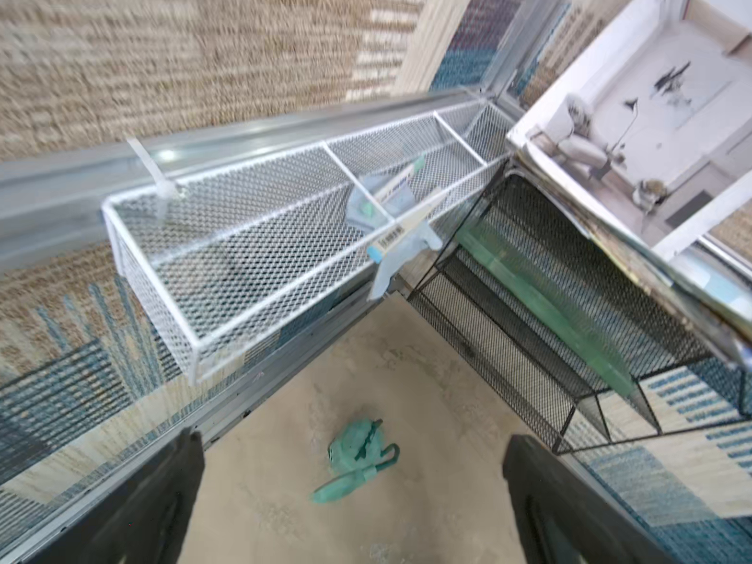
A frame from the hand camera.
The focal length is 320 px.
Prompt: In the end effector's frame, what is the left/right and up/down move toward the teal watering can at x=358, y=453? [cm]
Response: right: 0.1 cm / down: 28.7 cm

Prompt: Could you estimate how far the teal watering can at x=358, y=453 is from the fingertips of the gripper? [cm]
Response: 34.9 cm

